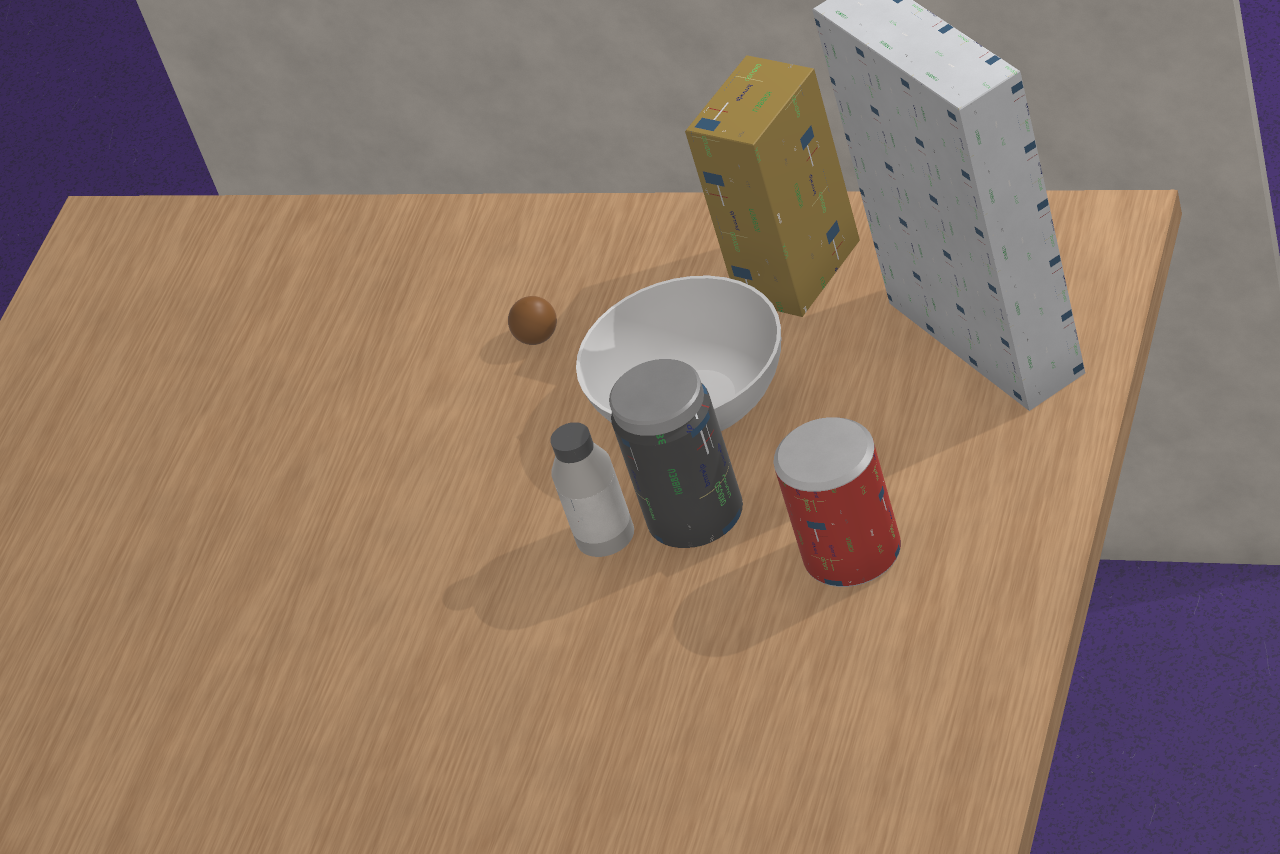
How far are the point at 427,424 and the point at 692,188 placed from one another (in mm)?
554

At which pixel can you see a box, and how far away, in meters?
[953,191], 2.564 meters

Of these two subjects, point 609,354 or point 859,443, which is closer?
point 859,443

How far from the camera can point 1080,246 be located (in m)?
2.794

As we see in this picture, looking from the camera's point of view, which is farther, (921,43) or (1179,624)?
(1179,624)

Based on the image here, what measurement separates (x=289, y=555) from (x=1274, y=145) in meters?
1.547

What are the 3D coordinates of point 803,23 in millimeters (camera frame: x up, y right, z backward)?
(355, 144, -3107)

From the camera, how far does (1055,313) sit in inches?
103.78

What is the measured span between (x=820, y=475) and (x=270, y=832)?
0.475m

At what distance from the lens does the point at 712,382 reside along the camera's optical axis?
2.778 metres

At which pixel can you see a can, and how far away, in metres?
(837,501), 2.524 metres

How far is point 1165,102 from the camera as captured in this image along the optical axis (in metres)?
3.062

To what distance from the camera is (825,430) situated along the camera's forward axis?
2.553m

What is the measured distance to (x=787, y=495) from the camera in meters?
2.542

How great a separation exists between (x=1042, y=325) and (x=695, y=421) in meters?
0.275

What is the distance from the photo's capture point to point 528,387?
9.296 ft

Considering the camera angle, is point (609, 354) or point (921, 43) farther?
point (609, 354)

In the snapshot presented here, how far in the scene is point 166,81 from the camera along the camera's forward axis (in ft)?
14.733

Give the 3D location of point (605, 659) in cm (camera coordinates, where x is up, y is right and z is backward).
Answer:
(-17.1, -2.5, -259.7)
